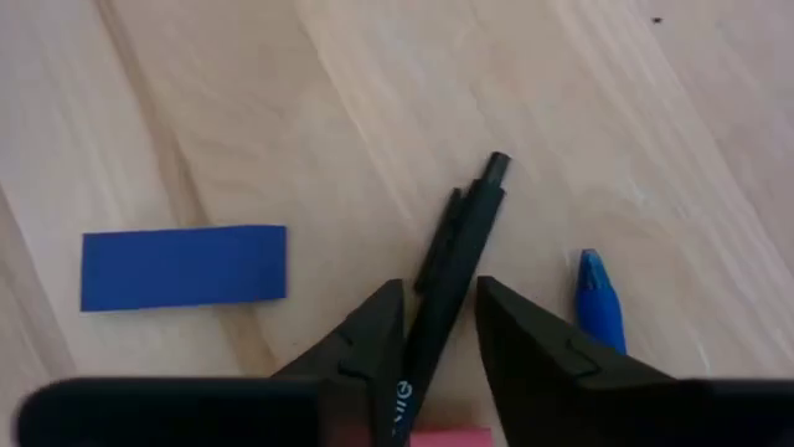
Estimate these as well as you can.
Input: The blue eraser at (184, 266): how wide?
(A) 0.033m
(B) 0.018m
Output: (B) 0.018m
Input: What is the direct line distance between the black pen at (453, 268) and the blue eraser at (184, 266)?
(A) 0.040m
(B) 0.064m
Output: (B) 0.064m
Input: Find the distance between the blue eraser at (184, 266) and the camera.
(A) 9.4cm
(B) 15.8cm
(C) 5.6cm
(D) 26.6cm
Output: (A) 9.4cm
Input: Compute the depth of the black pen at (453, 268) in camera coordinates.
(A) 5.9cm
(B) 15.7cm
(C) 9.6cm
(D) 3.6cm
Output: (C) 9.6cm
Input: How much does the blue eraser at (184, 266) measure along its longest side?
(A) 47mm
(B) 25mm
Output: (A) 47mm
